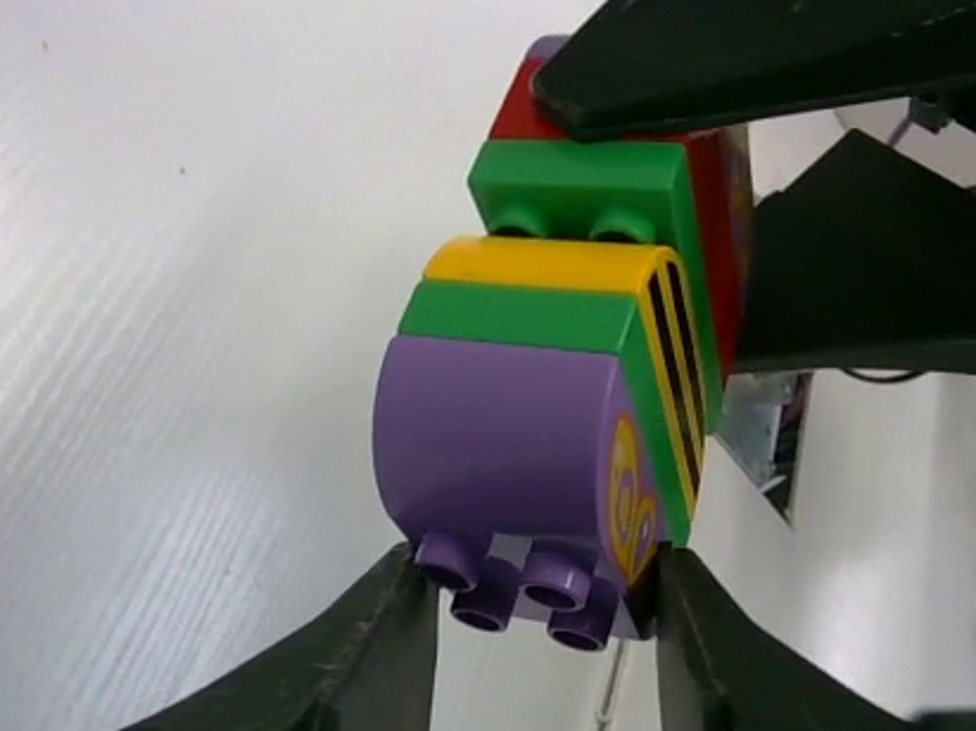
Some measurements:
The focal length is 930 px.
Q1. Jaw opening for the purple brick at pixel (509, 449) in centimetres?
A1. 4.1

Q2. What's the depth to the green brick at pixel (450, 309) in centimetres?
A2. 12.6

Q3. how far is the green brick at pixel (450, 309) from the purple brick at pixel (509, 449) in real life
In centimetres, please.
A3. 2.2

